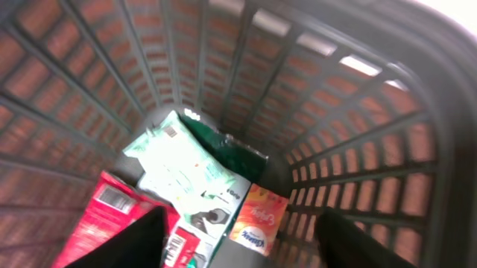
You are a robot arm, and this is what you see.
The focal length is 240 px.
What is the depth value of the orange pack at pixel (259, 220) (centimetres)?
30.9 cm.

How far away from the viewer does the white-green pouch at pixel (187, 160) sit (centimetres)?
30.8 cm.

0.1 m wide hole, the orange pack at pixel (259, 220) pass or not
Yes.

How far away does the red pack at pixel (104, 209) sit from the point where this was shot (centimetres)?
27.3 cm.

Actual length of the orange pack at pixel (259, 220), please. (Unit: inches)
2.9 in.

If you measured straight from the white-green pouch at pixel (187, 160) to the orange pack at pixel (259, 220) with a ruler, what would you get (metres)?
0.120 m.

